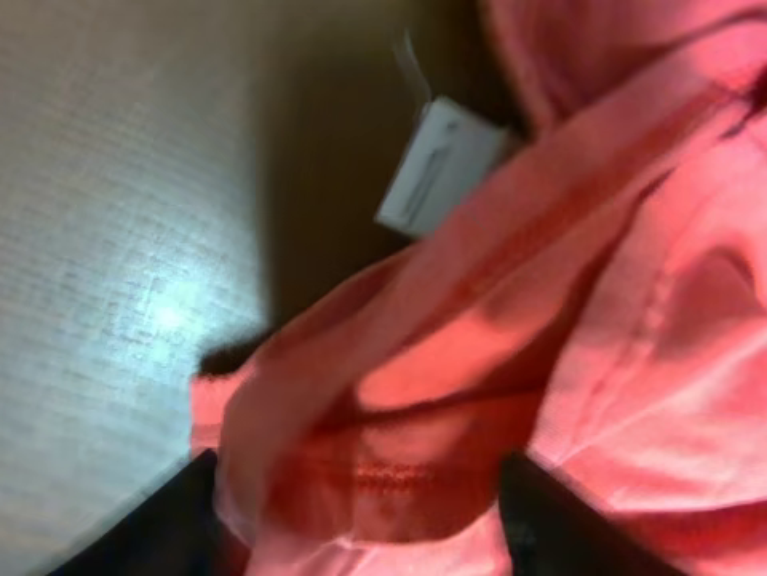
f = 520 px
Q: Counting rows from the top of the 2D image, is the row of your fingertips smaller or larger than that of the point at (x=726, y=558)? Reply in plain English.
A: The row number is smaller for the fingertips.
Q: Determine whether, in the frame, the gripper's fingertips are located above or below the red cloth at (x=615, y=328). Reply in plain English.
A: In the frame, the gripper's fingertips are below the red cloth at (x=615, y=328).
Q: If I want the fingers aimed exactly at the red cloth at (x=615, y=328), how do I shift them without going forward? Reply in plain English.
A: The planar move that aligns the end effector with the red cloth is 0.058 m right and 0.014 m up.
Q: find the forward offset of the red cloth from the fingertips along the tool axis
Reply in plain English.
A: The red cloth lies ahead of the gripper tips, along the gripper axis, by 0.029 m.
